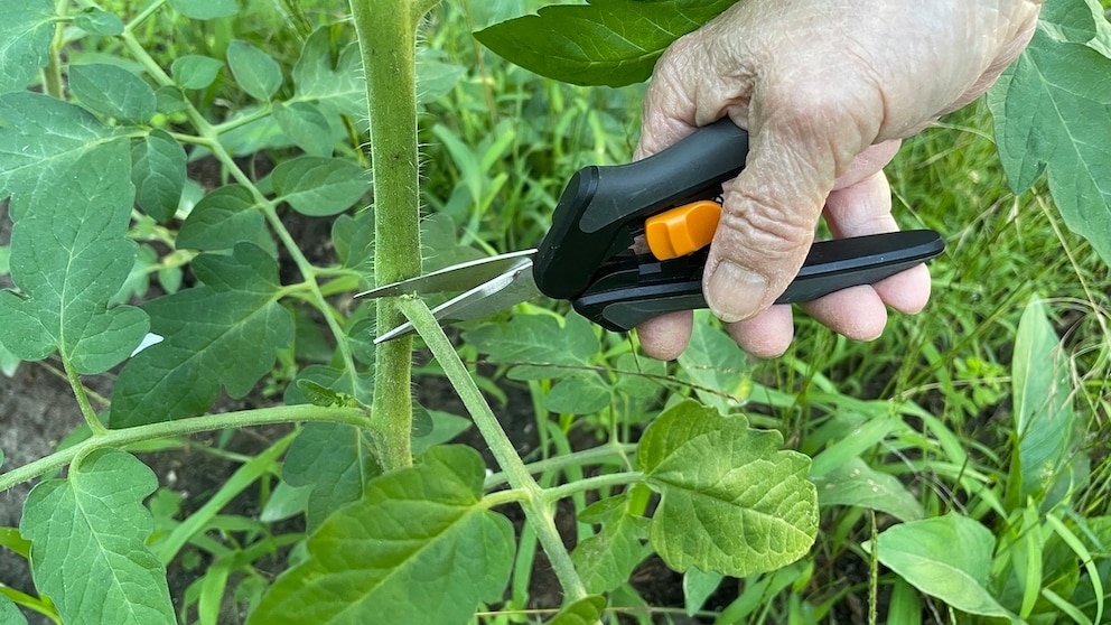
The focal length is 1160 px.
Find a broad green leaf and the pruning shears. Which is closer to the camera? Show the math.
Broad green leaf: pixel (1039, 406), depth ≈ 43.7 cm
Pruning shears: pixel (669, 239), depth ≈ 30.7 cm
Depths: 30.7 < 43.7
Closer to the camera: pruning shears
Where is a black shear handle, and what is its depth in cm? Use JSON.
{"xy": [813, 280], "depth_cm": 33.1}
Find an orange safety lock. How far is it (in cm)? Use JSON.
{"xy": [682, 230], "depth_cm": 30.6}
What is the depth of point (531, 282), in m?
0.319
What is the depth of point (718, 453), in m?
0.279
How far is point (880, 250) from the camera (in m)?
0.332
